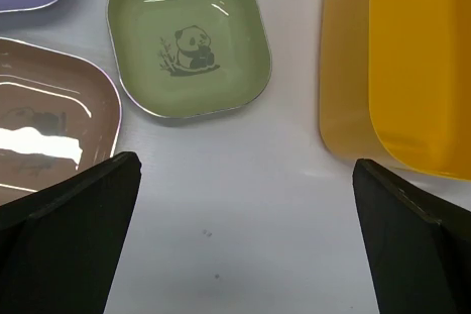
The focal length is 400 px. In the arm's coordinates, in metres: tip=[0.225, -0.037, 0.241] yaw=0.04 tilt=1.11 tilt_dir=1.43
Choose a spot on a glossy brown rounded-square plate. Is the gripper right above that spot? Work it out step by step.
Glossy brown rounded-square plate: at (30, 114)
Where the gripper would land: (166, 183)
Offset right in the image ≈ -0.117 m
Offset up in the image ≈ 0.055 m
Image right, in the arm's axes = (cos(yaw), sin(yaw)) = (cos(0.04), sin(0.04)) = (0.999, 0.040)
Image up, in the arm's axes = (-sin(yaw), cos(yaw)) = (-0.040, 0.999)
Move = offset right · image right + offset up · image up = -0.117 · (0.999, 0.040) + 0.055 · (-0.040, 0.999) = (-0.119, 0.050) m
Goal = tip + move = (0.225, -0.037) + (-0.119, 0.050) = (0.106, 0.013) m
Distance to move = √((-0.119)² + 0.050²) = 0.129 m
Lined up (within 0.02 m)? 0.129 ≥ 0.02, so no
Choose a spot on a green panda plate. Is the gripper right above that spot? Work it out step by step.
Green panda plate: at (187, 29)
Where the gripper would land: (166, 183)
Offset right in the image ≈ 0.012 m
Offset up in the image ≈ 0.152 m
Image right, in the arm's axes = (cos(yaw), sin(yaw)) = (cos(0.04), sin(0.04)) = (0.999, 0.040)
Image up, in the arm's axes = (-sin(yaw), cos(yaw)) = (-0.040, 0.999)
Move = offset right · image right + offset up · image up = 0.012 · (0.999, 0.040) + 0.152 · (-0.040, 0.999) = (0.006, 0.152) m
Goal = tip + move = (0.225, -0.037) + (0.006, 0.152) = (0.231, 0.115) m
Distance to move = √(0.006² + 0.152²) = 0.152 m
Lined up (within 0.02 m)? 0.152 ≥ 0.02, so no
